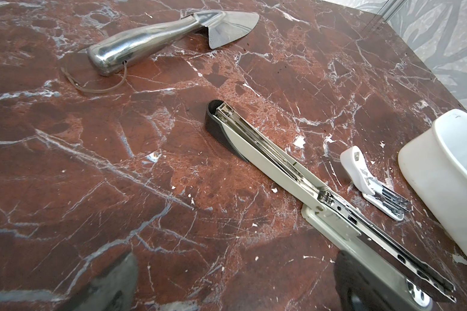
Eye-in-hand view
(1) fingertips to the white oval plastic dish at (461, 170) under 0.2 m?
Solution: no
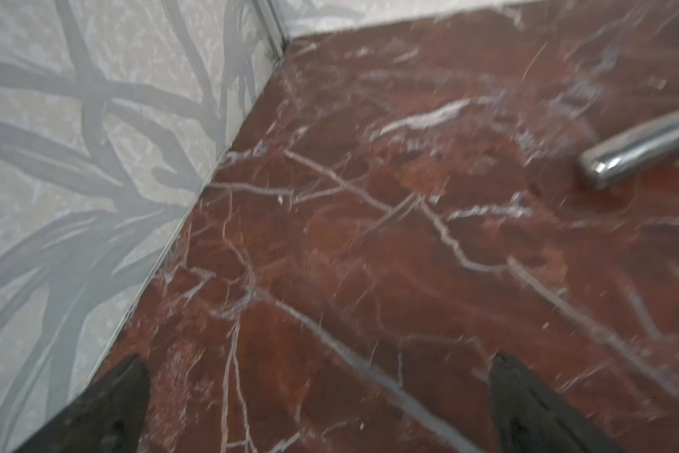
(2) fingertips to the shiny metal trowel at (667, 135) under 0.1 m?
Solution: no
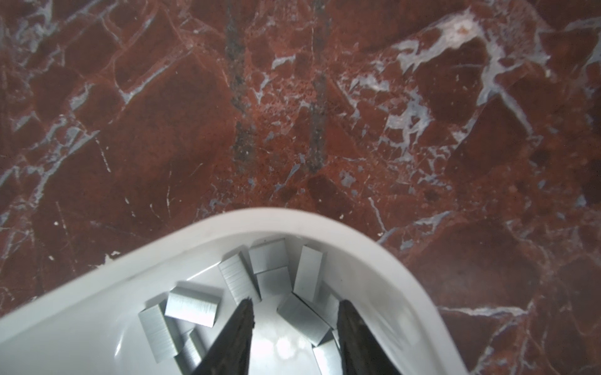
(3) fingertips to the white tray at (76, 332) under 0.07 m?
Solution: no
